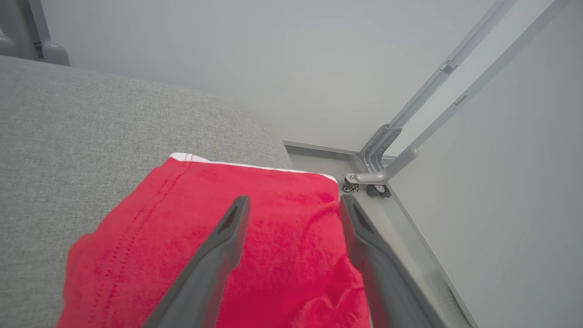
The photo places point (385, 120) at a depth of 32.7 in.
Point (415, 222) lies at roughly 29.6 in from the camera.
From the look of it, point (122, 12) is 15.9 in from the camera.
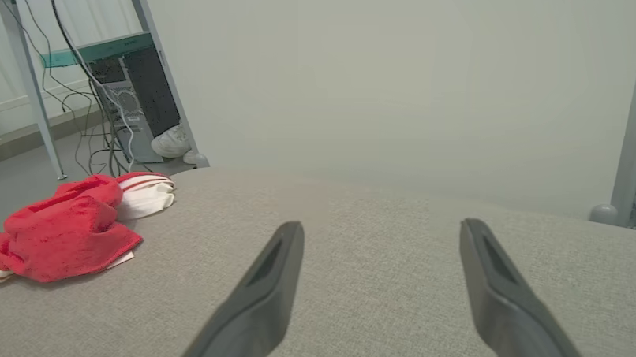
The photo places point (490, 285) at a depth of 3.0 in.
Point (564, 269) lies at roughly 11.0 in from the camera.
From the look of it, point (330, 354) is 9.9 in from the camera.
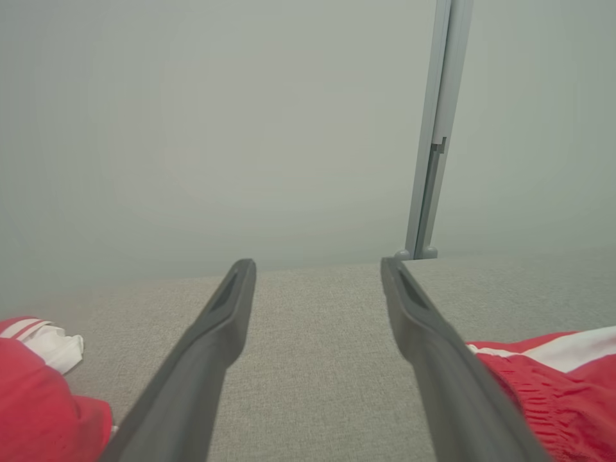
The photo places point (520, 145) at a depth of 27.0 in.
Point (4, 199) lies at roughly 22.9 in from the camera.
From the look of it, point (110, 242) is 25.3 in from the camera.
